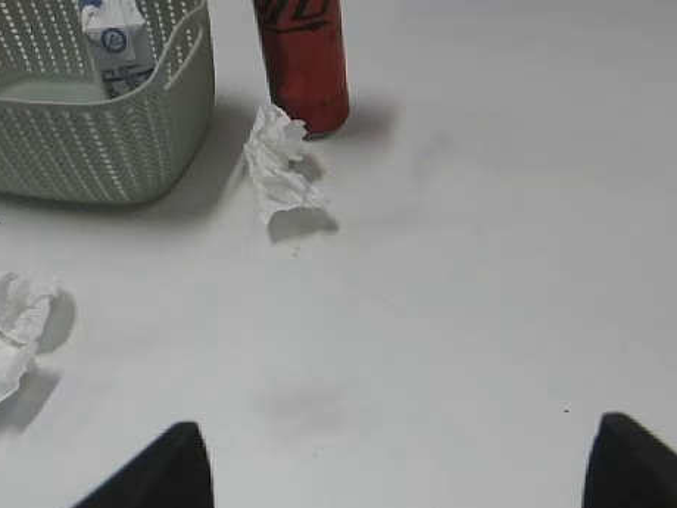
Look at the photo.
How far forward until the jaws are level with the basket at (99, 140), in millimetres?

352 millimetres or so.

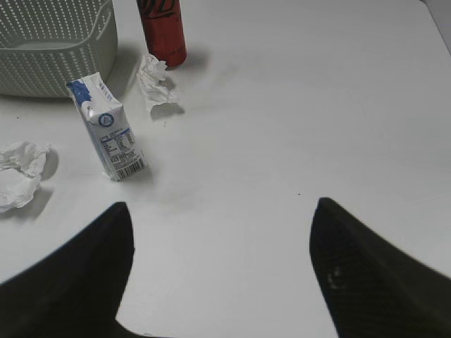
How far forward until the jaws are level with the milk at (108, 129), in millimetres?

232 millimetres or so.

